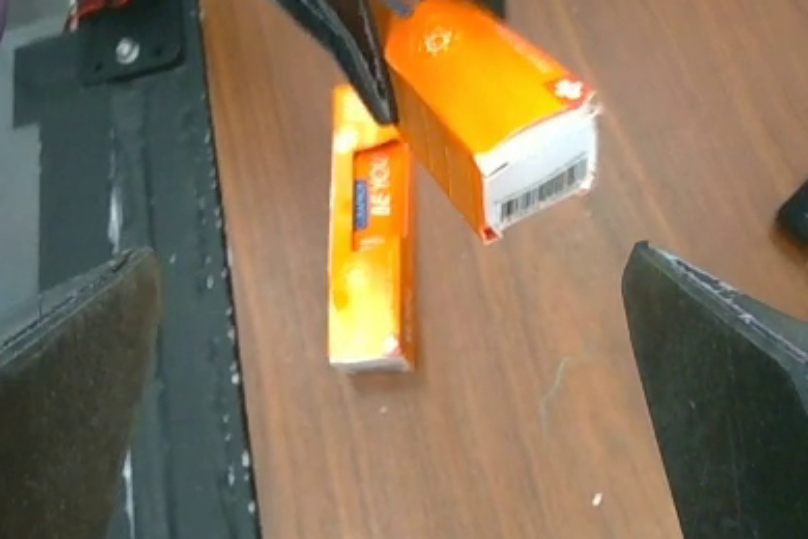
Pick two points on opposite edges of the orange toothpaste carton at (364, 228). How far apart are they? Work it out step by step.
Real span ≈ 4.2 cm
Edge pixels: (330, 228), (411, 228)
Span in pixels = 411 - 330 = 81 px
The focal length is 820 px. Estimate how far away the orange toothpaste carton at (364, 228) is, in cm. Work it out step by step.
Depth = focal length · real span / span in pixels = 820 · 4.2 / 81 = 42.5 cm
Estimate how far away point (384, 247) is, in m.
0.421
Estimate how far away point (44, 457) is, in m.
0.101
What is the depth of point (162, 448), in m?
0.416
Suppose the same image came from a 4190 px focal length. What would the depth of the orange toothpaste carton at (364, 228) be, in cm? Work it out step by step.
Depth = focal length · real span / span in pixels = 4190 · 4.2 / 81 = 217.3 cm
